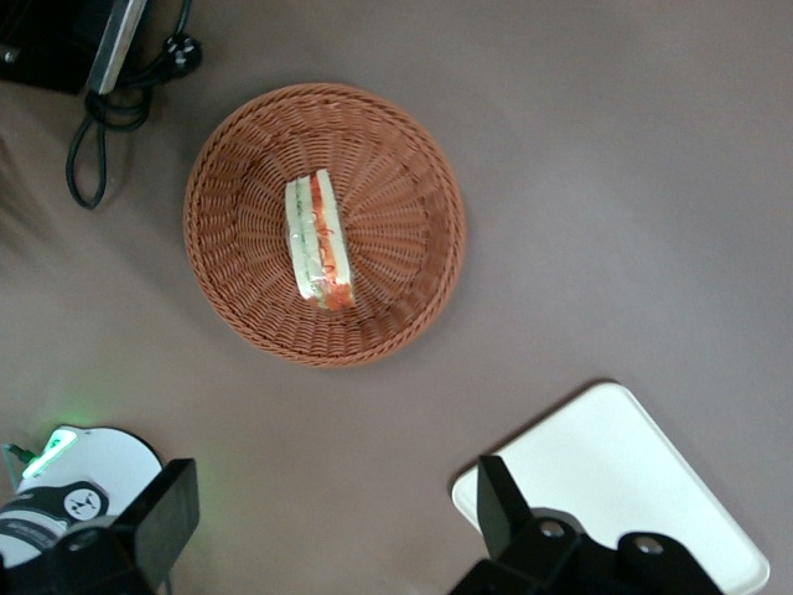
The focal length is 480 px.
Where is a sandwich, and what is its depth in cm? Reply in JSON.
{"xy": [317, 241], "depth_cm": 45.5}
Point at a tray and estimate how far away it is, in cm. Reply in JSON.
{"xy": [644, 472], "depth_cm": 60.8}
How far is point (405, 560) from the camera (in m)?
0.675
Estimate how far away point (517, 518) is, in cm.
11.4
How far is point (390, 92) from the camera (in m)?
0.508
